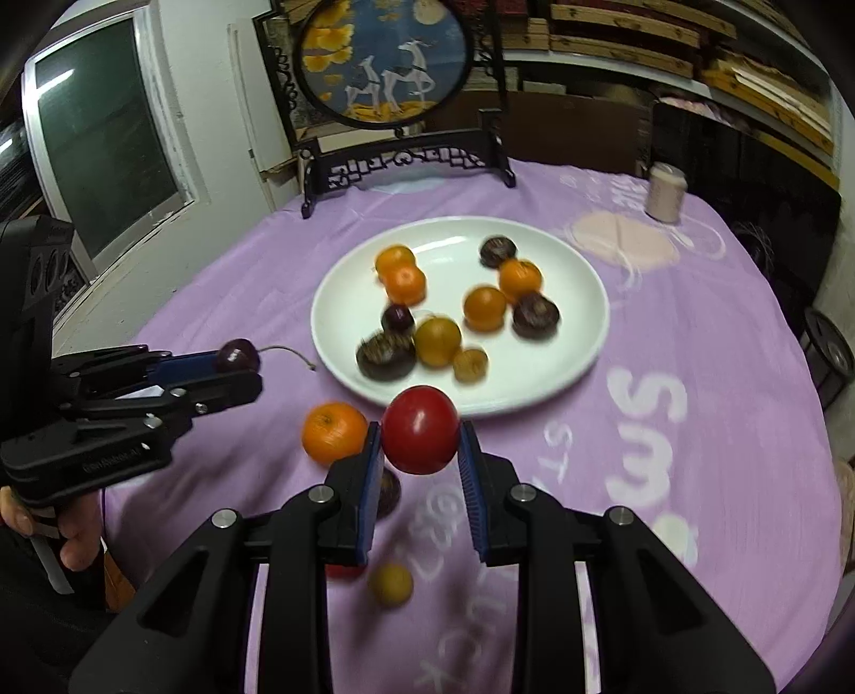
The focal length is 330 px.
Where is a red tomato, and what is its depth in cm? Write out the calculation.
Location: (420, 428)
Opposite edges: (421, 385), (421, 475)
Size in the image = 475 - 385 = 90 px
True size ≈ 3.2 cm
Distance from the camera = focal length × true size / size in the image = 330 × 3.2 / 90 = 11.7 cm
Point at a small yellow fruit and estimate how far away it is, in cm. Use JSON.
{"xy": [391, 584], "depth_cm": 14.0}
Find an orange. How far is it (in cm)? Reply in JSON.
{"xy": [334, 431], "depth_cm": 19.6}
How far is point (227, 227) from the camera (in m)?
1.21
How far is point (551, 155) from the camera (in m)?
0.99
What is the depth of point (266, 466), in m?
0.21
